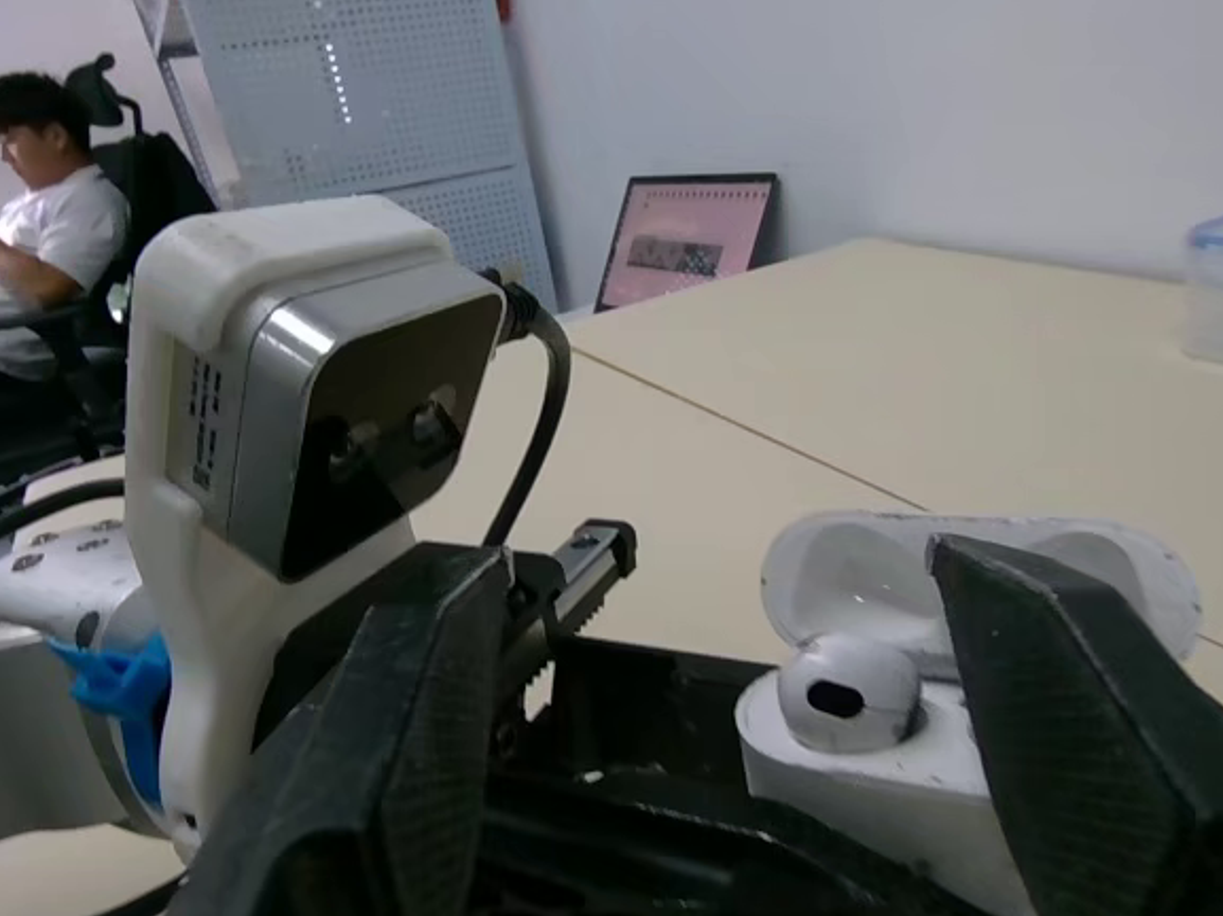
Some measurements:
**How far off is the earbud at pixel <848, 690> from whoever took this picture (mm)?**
Approx. 97 mm.

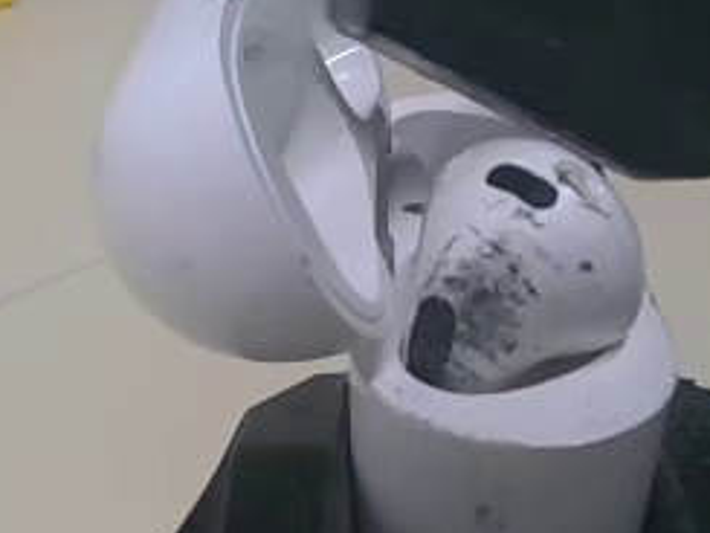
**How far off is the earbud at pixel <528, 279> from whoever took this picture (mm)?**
Approx. 67 mm.

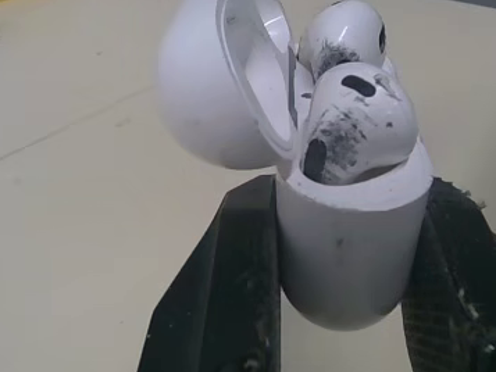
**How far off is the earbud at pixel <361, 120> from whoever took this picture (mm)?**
Approx. 65 mm.

